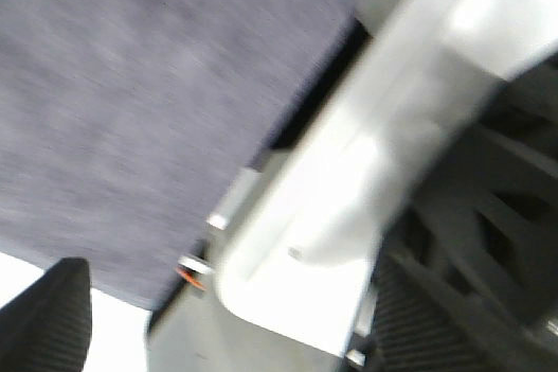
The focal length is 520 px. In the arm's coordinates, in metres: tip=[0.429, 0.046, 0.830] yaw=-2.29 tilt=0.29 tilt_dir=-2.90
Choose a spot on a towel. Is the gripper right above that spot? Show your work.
Towel: at (108, 86)
Going straight down, the gripper lands at: (171, 116)
Offset right in the picture ~ -0.022 m
Offset up in the picture ~ 0.014 m
Picture right, in the arm's axes = (cos(yaw), sin(yaw)) = (cos(-2.29), sin(-2.29)) = (-0.659, -0.752)
Picture up, in the arm's axes = (-sin(yaw), cos(yaw)) = (0.752, -0.659)
Move = offset right * picture right + offset up * picture up = -0.022 * (-0.659, -0.752) + 0.014 * (0.752, -0.659) = (0.025, 0.007) m
Target = tip + move = (0.429, 0.046) + (0.025, 0.007) = (0.454, 0.053) m
Length of the move = sqrt(0.025**2 + 0.007**2) = 0.026 m
Lined up (within 0.02 m)? 0.026 >= 0.02, so no
